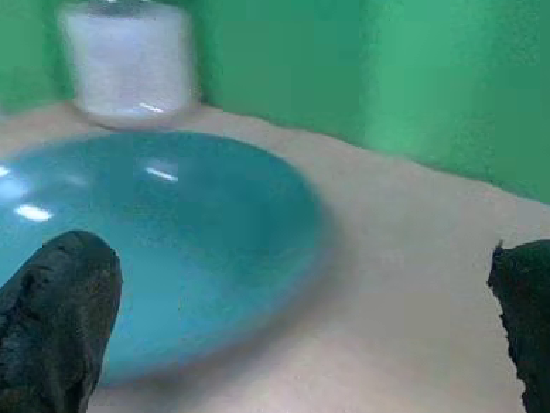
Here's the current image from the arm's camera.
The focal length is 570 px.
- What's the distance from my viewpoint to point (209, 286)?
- 0.287 m
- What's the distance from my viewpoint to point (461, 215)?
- 0.352 m
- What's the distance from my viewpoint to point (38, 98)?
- 0.529 m
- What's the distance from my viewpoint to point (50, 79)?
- 0.531 m
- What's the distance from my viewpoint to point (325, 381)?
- 0.240 m
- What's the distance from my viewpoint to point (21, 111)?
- 0.522 m
